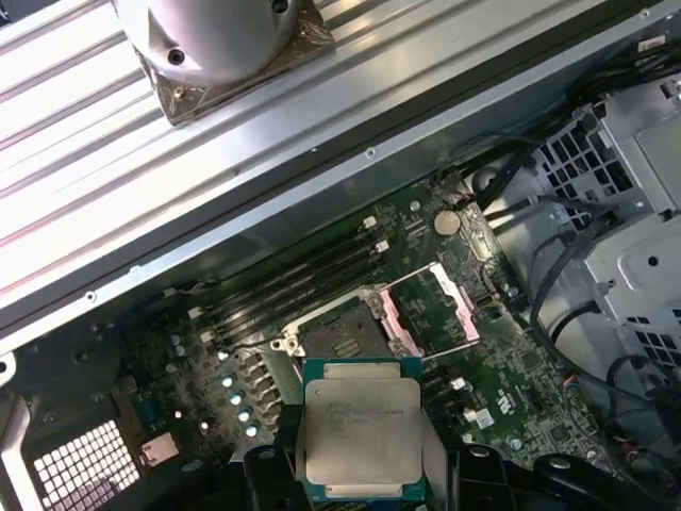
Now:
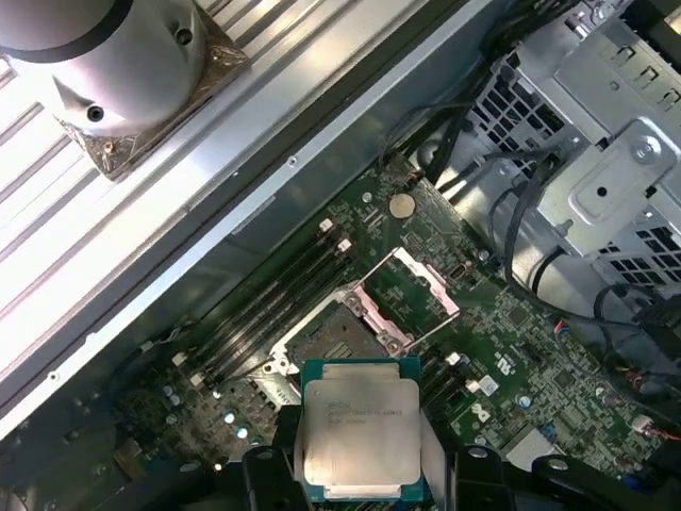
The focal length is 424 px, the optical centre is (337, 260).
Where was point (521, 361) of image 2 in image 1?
[522, 404]
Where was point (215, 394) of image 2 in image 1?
[220, 355]
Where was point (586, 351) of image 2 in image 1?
[588, 412]
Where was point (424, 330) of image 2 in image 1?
[436, 349]
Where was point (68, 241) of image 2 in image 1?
[116, 172]
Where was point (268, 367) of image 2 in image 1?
[277, 344]
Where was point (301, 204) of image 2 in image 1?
[351, 196]
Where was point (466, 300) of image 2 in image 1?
[485, 331]
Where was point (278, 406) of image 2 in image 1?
[277, 383]
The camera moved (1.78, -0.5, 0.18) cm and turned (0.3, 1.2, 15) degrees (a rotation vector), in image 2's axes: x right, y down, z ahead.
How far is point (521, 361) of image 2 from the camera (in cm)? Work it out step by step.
Match in image 1: (522, 404)
Lens distortion: small
Without the rotation = (522, 404) rotated by (-0.3, -1.2, -15) degrees = (543, 354)
Disparity in x = 543 − 521 = 22 px
Pixels from centre = 543 − 337 = 206 px
Depth = (focal length × move right − pixels from centre × move ahead) ÷ disparity = (424 × 1.78 − 206 × 0.18) ÷ 22 = (754.72 − 37.08) ÷ 22 = 717.64 ÷ 22 = 32.6 cm
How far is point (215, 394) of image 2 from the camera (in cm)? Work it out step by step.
Match in image 1: (220, 355)
Lens distortion: small
Without the rotation = (220, 355) rotated by (-0.3, -1.2, -15) degrees = (239, 386)
Disparity in x = 239 − 215 = 24 px
Pixels from centre = 239 − 337 = -98 px
Depth = (focal length × move right − pixels from centre × move ahead) ÷ disparity = (424 × 1.78 − (-98) × 0.18) ÷ 24 = (754.72 − (-17.64)) ÷ 24 = 772.36 ÷ 24 = 32.2 cm
